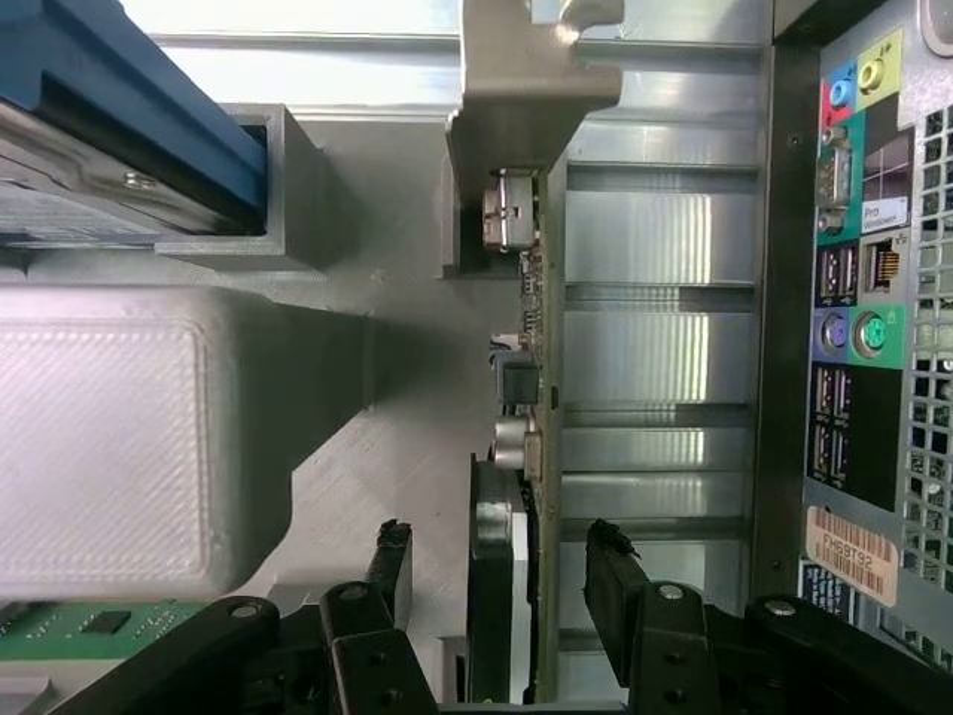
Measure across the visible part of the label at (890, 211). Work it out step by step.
True size ≈ 1.2 cm
Edges: (863, 218), (907, 208)
Size in pixels = √((907 - 863)² + (218 - 208)²) = 45 px
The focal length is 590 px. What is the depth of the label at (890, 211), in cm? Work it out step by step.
Depth = focal length × true size / size in pixels = 590 × 1.2 / 45 = 15.7 cm
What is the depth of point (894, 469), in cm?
14.9
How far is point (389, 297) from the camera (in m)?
0.189
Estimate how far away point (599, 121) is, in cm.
19.4
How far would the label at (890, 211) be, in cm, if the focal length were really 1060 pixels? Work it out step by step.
Depth = focal length × true size / size in pixels = 1060 × 1.2 / 45 = 28.3 cm
